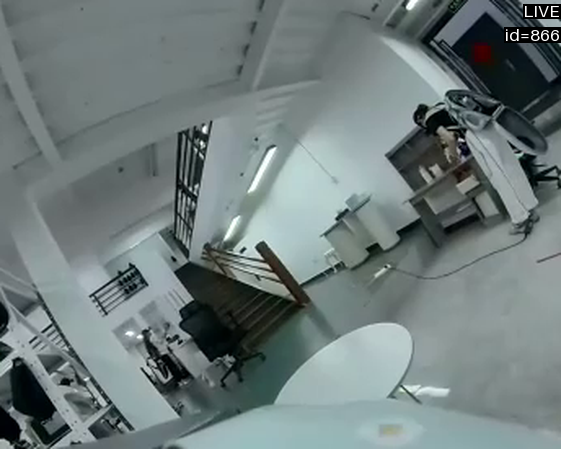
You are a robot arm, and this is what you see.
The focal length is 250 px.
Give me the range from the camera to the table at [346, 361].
0.70 m

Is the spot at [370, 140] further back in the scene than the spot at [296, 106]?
No

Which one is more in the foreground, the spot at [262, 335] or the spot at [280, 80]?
The spot at [280, 80]

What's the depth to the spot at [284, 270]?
4.03 m

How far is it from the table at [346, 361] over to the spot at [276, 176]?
4.45 m

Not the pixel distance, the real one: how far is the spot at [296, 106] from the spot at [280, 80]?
0.91 m

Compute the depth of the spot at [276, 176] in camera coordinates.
4.94 m

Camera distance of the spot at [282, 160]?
4.65 m

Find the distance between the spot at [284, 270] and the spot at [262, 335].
1.13 m

